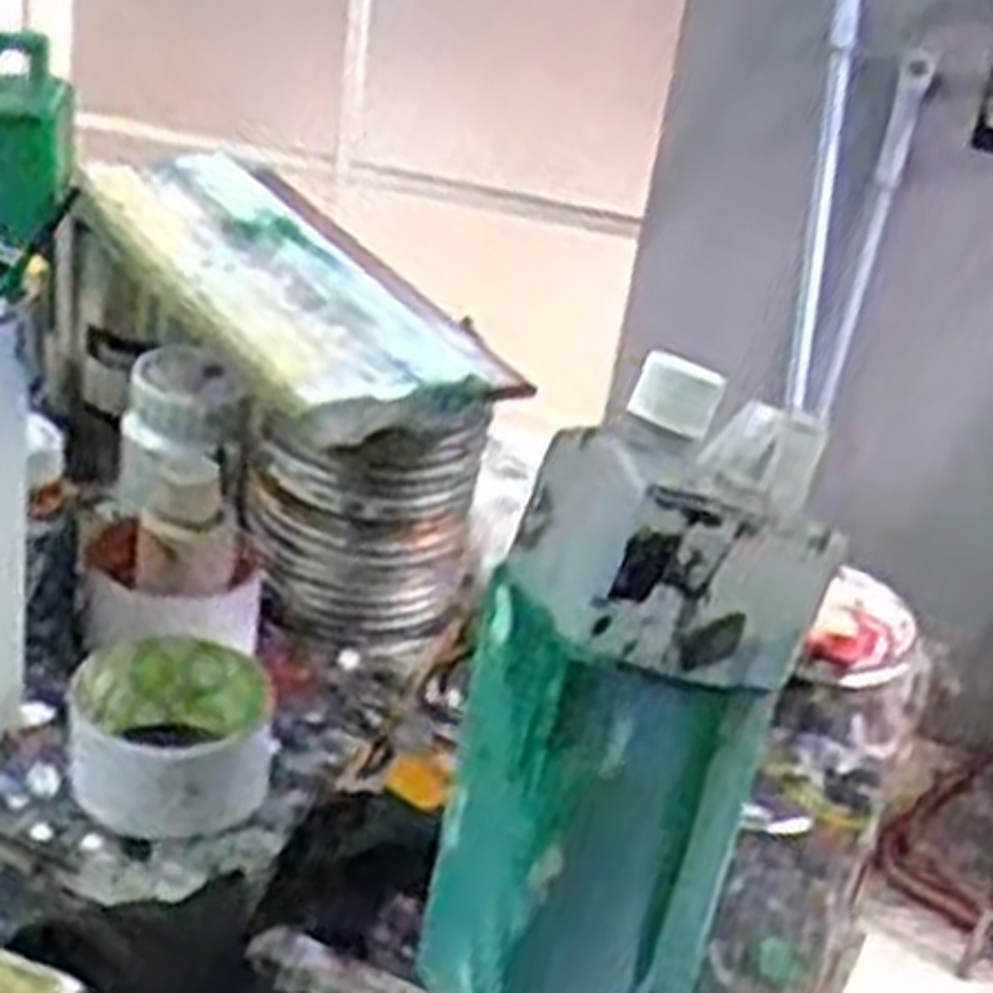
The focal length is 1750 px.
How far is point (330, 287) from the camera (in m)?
0.812
